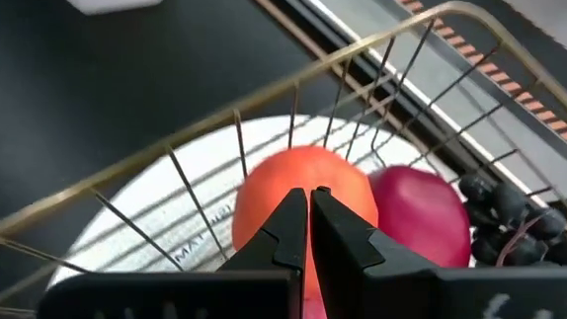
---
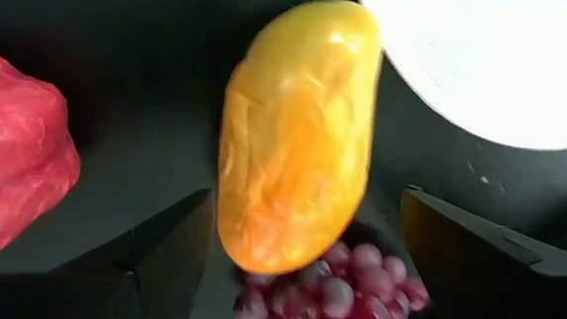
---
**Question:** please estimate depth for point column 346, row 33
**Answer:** ~11 cm

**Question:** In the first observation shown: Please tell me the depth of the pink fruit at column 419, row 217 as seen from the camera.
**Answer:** ~17 cm

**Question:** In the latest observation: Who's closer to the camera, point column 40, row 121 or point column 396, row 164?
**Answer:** point column 40, row 121

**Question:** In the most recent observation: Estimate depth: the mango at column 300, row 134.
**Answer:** ~12 cm

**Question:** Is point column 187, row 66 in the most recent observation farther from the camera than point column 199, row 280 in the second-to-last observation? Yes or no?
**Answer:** yes

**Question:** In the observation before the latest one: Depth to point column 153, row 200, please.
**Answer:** ~23 cm

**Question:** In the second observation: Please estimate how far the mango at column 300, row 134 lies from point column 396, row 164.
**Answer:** ~10 cm

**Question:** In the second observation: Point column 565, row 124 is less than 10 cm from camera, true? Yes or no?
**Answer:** no

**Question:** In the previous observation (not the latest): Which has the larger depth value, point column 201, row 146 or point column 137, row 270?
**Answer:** point column 201, row 146

